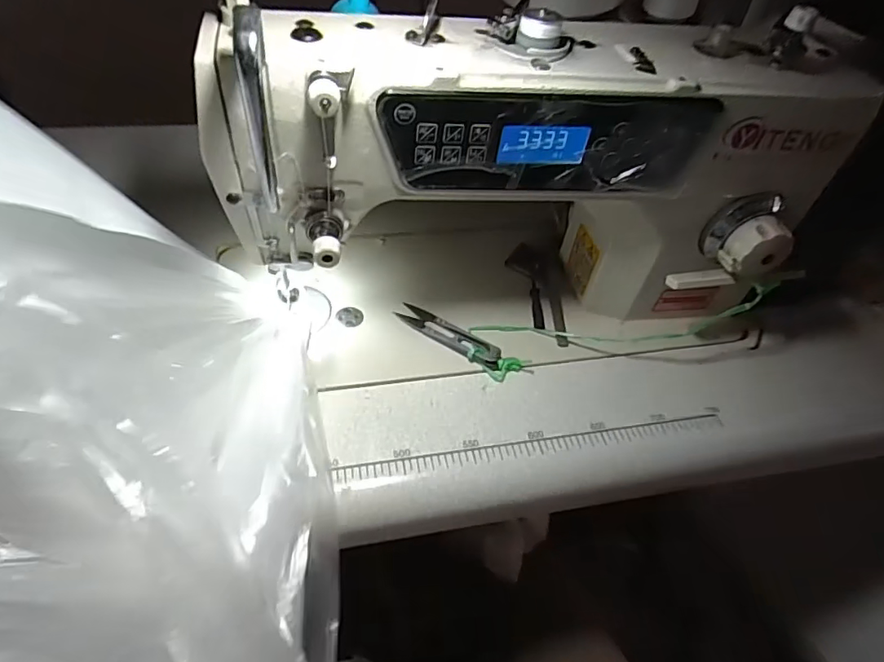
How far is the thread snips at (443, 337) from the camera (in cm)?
45.3
